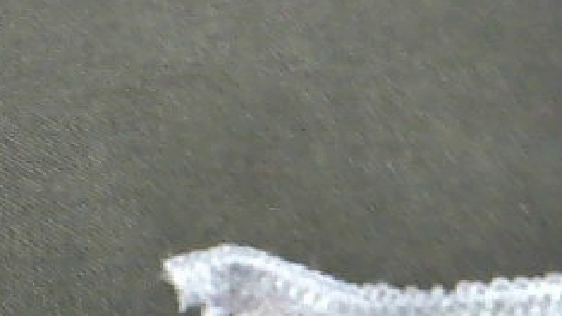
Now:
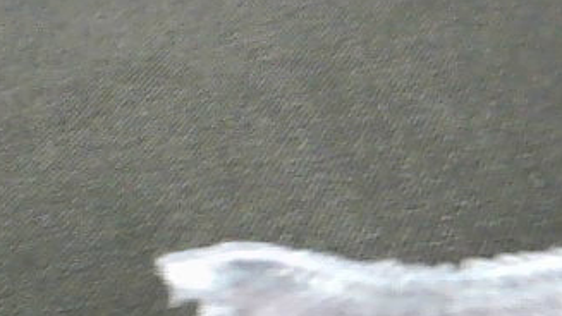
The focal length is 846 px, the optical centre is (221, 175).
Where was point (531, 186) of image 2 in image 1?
[519, 212]
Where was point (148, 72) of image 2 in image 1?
[190, 78]
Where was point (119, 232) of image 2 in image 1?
[157, 233]
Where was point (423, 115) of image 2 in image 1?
[432, 136]
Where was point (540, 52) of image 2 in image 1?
[548, 77]
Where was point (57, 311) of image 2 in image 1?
[103, 302]
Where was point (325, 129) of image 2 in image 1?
[343, 144]
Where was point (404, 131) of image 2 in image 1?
[413, 150]
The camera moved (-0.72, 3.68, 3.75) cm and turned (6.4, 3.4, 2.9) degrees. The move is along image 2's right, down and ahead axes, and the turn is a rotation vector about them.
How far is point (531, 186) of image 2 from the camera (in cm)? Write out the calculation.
Match in image 1: (519, 212)
Lens distortion: small
With the camera's turn undone = (519, 212) rotated by (-6.4, -3.4, -2.9) degrees = (470, 292)
Parallax in y = 292 − 186 = 106 px
Pixels from centre = 292 − 175 = 117 px
Depth = (focal length × move down − pixels from centre × move ahead) / parallax = (846 × 3.68 − 117 × 3.75) / 106 = (3113.28 − 438.75) / 106 = 2674.53 / 106 = 25.2 cm
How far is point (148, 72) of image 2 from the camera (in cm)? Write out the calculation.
Match in image 1: (190, 78)
Lens distortion: small
With the camera's turn undone = (190, 78) rotated by (-6.4, -3.4, -2.9) degrees = (137, 176)
Parallax in y = 176 − 72 = 104 px
Pixels from centre = 176 − 175 = 1 px
Depth = (focal length × move down − pixels from centre × move ahead) / parallax = (846 × 3.68 − 1 × 3.75) / 104 = (3113.28 − 3.75) / 104 = 3109.53 / 104 = 29.9 cm
